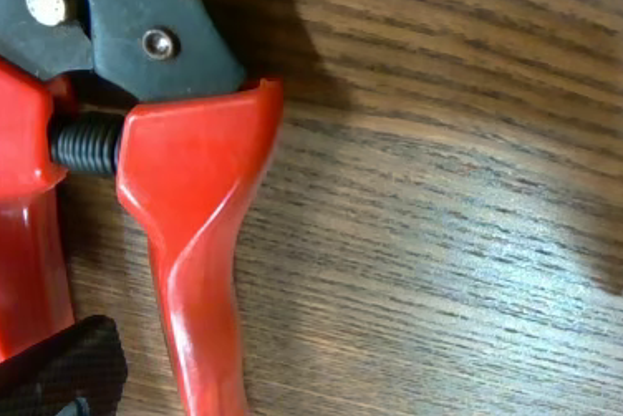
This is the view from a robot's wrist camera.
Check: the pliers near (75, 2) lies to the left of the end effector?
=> Yes
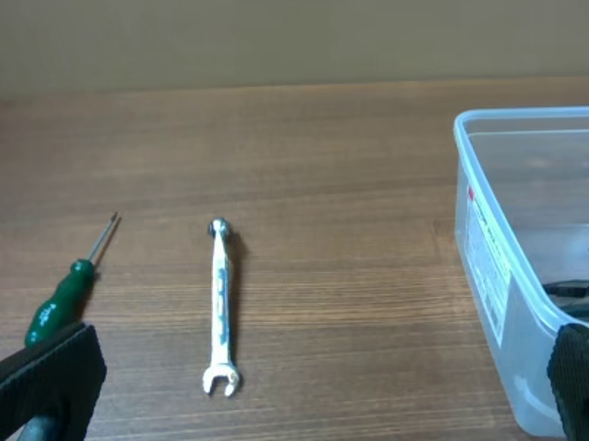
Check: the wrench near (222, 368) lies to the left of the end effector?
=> Yes
